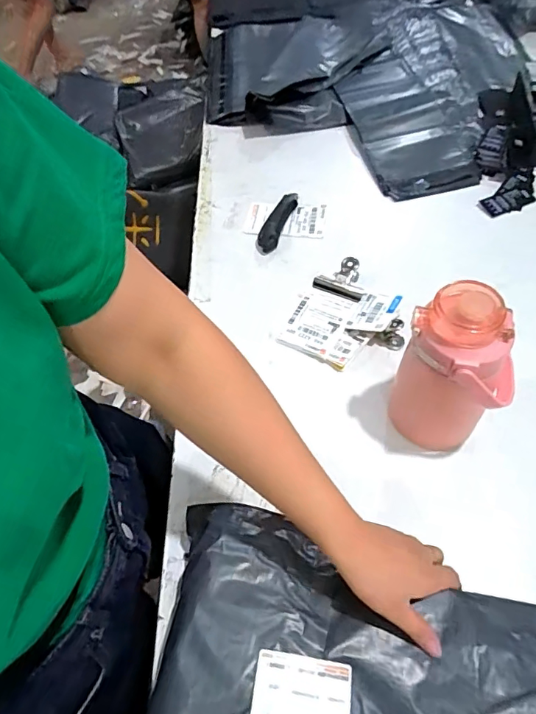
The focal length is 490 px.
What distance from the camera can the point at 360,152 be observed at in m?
0.893

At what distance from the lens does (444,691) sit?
38.1cm

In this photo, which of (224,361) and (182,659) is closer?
(224,361)

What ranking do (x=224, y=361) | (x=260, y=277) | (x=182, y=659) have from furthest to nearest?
(x=260, y=277), (x=182, y=659), (x=224, y=361)

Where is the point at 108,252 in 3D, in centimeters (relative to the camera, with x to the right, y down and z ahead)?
(-9.0, -5.9, 27.6)

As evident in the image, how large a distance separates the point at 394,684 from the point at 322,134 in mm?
871

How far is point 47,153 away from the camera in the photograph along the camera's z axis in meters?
0.249

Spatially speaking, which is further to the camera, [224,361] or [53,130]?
[224,361]

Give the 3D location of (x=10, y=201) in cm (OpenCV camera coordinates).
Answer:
(-11.9, -7.2, 22.5)

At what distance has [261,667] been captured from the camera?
0.390 m

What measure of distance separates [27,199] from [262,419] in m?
0.206

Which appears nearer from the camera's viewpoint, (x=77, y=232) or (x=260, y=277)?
(x=77, y=232)

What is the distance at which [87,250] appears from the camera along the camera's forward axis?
0.263m

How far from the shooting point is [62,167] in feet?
0.850

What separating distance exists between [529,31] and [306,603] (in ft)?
4.459

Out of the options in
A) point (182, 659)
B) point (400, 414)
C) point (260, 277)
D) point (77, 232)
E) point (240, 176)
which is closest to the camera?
point (77, 232)

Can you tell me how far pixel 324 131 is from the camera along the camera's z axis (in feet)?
3.041

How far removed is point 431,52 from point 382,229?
504 mm

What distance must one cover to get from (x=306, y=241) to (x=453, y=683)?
59.1 centimetres

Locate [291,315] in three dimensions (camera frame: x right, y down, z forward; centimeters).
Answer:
(3.2, -5.8, 67.8)

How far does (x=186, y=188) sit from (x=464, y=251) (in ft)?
3.375

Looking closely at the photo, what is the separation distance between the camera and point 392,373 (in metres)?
0.625

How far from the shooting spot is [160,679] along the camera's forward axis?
0.396 meters
